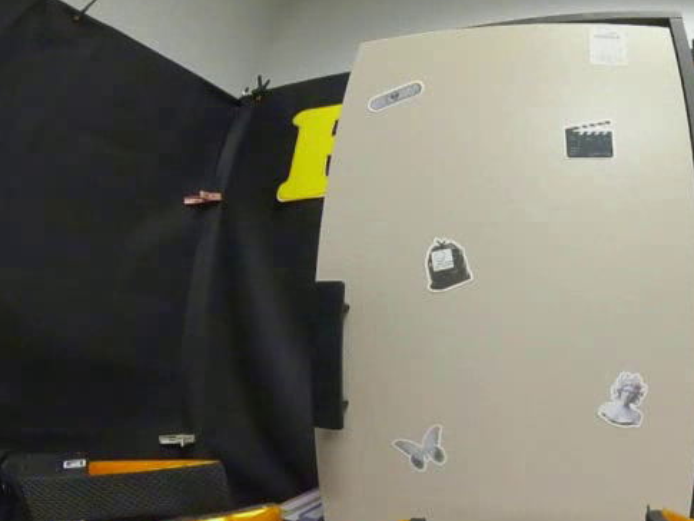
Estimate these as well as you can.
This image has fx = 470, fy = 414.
### what depth is the surface at (451, 434) at
(Unit: centimetres) No need to be exact. Format: JSON
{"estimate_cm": 36}

### What's the distance to the surface at (309, 60) from the camera position, in centimetres? No need to be exact. Format: JSON
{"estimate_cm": 147}

### From the camera, how far is the surface at (221, 175), in centimetres? No need to be exact. Format: JSON
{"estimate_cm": 137}

### How far is the surface at (501, 485) from where the picture was taken, in centimetres? No need to be exact. Format: JSON
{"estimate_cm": 33}

### What depth does the camera see the cabinet door at (512, 329) at, in centimetres? No need to be exact. Format: JSON
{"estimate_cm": 35}

### Quick one: the surface at (238, 202) nearer the lens than the surface at (534, 163)? Format: JSON
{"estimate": false}

### If you measured straight from the cabinet door at (512, 329) to the surface at (404, 368) with a ruler, what would you get, in centimetres? No need to be exact. Format: JSON
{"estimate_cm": 11}

### Is the gap between the camera and the surface at (404, 368) smaller than 22 centimeters? Format: JSON
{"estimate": false}

